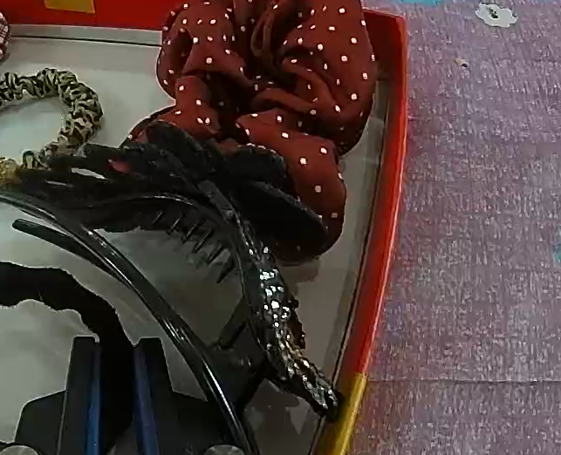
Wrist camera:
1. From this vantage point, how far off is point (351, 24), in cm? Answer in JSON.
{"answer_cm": 15.6}
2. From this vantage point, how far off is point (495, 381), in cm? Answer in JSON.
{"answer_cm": 13.4}
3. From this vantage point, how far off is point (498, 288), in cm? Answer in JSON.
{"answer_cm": 15.0}
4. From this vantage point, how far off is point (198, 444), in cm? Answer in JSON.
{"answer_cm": 8.5}
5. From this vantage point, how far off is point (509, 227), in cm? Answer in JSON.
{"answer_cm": 16.1}
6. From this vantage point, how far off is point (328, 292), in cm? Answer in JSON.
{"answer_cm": 14.4}
